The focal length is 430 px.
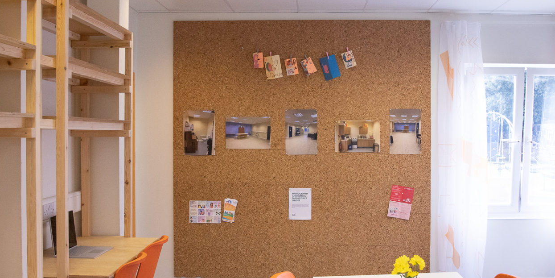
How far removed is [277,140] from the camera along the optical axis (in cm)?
414

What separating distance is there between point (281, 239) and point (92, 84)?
2.19 m

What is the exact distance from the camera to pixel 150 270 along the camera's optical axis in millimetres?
2793

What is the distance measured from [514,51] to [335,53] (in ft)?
5.95

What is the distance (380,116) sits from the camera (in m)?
4.12

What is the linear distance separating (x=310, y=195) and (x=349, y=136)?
2.26 ft

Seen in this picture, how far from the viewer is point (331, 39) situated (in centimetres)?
411

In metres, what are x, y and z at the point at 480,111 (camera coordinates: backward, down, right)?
(-4.02, -0.26, 1.98)

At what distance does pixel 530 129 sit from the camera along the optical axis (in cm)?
422

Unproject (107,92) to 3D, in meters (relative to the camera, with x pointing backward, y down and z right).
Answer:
(-2.95, -0.32, -1.15)

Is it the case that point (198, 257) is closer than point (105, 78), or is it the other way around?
point (105, 78)

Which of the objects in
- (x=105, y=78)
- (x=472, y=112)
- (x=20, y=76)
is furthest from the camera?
(x=472, y=112)

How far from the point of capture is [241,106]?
4155 millimetres

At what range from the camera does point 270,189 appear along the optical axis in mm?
4148

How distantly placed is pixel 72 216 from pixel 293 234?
200cm

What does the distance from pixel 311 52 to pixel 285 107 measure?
1.96 ft

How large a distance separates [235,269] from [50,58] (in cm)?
272

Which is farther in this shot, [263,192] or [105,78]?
[263,192]

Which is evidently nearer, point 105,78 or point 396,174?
point 105,78

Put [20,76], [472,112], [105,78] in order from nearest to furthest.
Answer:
[20,76] → [105,78] → [472,112]

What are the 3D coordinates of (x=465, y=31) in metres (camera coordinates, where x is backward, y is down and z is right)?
(-4.01, -1.04, 1.82)

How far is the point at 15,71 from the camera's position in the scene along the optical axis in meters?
2.06

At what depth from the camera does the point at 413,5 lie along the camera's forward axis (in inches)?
153
